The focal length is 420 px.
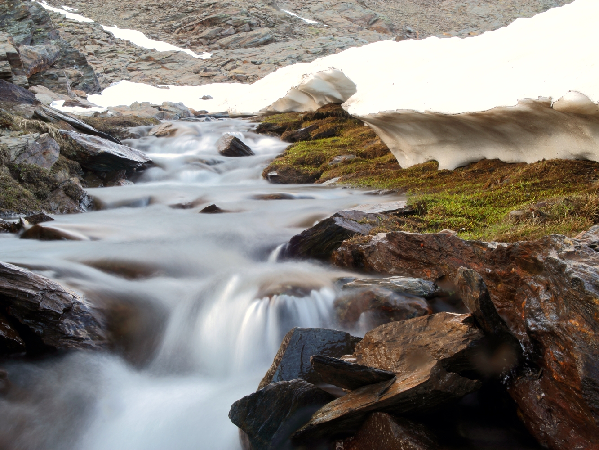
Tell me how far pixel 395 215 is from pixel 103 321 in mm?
4530

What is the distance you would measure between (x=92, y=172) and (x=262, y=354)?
27.5ft

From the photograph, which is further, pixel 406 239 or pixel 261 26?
pixel 261 26

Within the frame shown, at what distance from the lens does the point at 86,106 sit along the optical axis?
2063cm

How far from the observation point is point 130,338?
14.4 ft

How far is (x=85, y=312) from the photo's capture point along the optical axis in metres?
4.21

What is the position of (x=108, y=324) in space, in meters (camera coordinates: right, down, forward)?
(-2.01, 1.04, 4.35)

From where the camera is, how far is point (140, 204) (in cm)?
932

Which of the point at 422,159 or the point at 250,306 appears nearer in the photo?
the point at 250,306

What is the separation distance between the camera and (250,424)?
112 inches

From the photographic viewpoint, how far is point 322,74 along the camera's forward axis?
14.5 metres

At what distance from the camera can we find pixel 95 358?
3.96 meters

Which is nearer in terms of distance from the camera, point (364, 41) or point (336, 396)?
point (336, 396)

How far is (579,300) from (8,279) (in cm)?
471

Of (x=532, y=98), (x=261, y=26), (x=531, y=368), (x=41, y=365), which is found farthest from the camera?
(x=261, y=26)

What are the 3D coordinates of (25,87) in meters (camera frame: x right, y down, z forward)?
(-10.69, -5.38, 16.05)

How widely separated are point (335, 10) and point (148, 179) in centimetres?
5761

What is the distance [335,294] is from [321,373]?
70.4 inches

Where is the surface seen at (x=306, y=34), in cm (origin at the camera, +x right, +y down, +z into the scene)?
(77, -2224, 4905)

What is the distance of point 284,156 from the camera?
1313cm

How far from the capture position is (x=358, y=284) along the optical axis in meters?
4.65

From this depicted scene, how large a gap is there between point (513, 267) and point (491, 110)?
414cm

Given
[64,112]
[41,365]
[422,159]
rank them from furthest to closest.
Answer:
[64,112], [422,159], [41,365]
